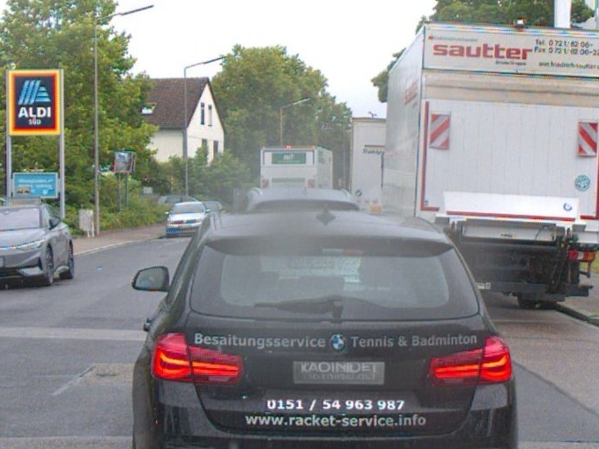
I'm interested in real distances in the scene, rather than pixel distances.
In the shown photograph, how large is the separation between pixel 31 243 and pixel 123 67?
41866mm

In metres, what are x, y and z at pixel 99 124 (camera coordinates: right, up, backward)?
(-9.29, 4.44, -66.12)

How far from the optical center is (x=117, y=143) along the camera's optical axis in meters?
66.6

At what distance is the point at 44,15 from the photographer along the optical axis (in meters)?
66.1

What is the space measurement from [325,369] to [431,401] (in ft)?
1.47

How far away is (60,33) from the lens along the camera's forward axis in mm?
65914

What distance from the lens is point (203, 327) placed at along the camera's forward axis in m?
5.79

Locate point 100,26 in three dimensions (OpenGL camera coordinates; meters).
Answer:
(-9.47, 8.97, -67.51)

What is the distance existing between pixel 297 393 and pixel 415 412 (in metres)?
0.49

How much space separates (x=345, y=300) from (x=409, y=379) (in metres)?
0.56

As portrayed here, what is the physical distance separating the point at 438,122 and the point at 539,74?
5.01 feet

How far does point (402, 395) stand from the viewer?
5.93 metres

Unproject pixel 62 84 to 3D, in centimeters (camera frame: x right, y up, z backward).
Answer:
(-928, 522, -5570)

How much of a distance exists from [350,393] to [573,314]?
1516 cm

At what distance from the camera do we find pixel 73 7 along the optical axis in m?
67.5

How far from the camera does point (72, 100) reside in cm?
6739

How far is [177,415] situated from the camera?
229 inches

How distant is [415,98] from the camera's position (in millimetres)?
19284
